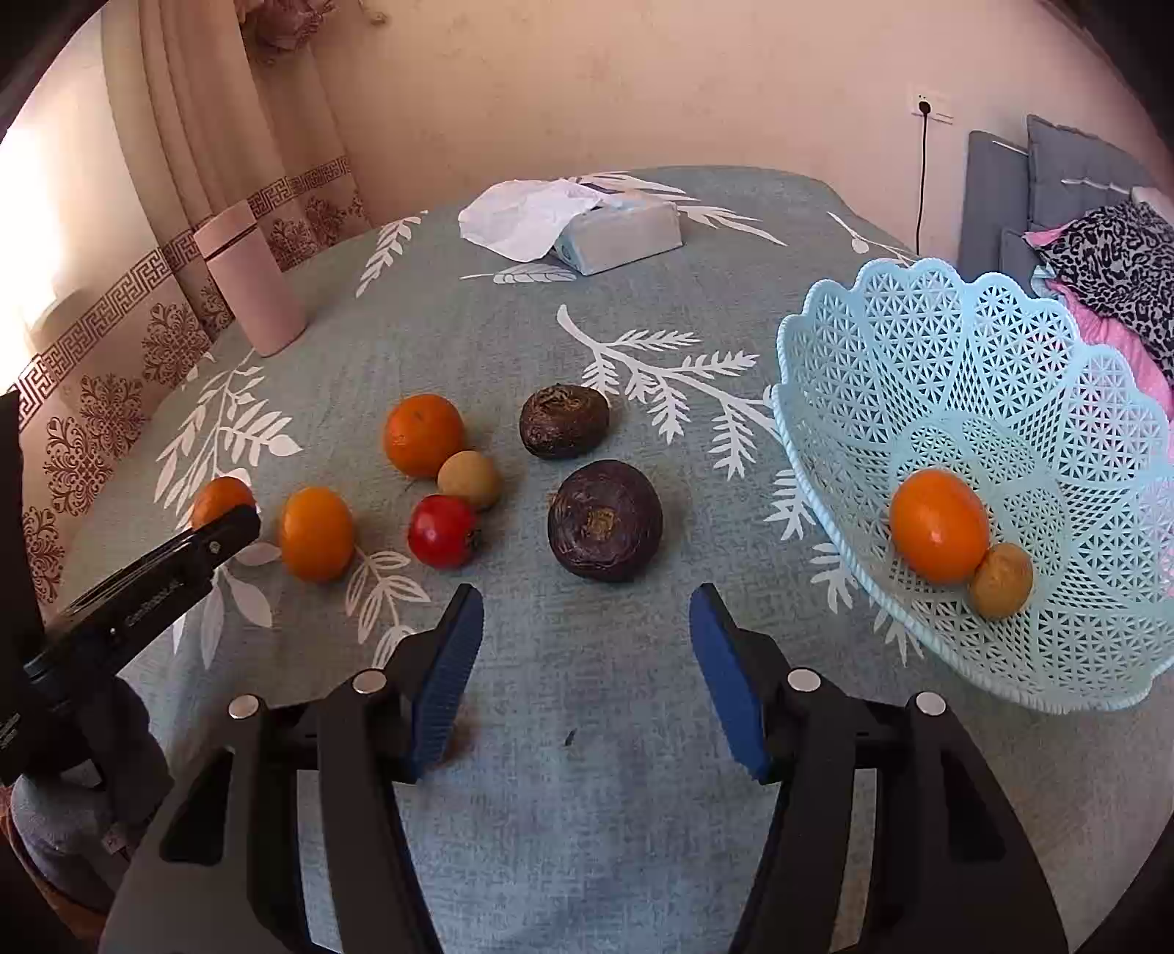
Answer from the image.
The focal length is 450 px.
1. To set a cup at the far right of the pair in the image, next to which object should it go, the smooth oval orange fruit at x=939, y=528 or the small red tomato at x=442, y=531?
the smooth oval orange fruit
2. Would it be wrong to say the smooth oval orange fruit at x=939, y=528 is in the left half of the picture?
yes
